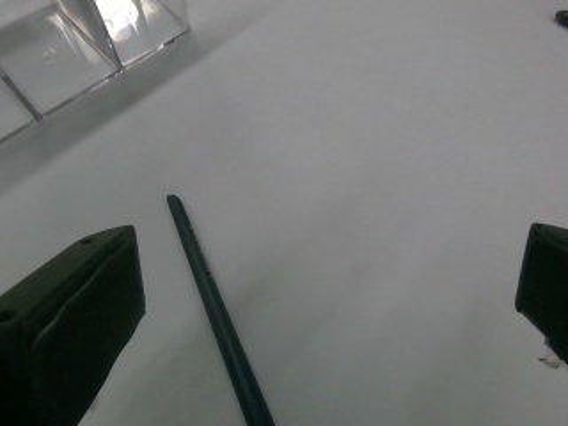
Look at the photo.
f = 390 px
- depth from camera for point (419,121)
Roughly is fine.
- The depth is 181mm.
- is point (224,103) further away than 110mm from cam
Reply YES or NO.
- YES.
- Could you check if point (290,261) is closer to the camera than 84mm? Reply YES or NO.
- NO.
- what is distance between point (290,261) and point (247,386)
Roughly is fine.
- Roughly 47mm.
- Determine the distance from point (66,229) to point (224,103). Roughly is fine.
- Around 85mm, point to point.
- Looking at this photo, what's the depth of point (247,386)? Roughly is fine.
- 130mm, roughly.
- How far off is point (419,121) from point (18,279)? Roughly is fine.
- Straight line: 179mm.
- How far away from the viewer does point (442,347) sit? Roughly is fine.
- Roughly 142mm from the viewpoint.
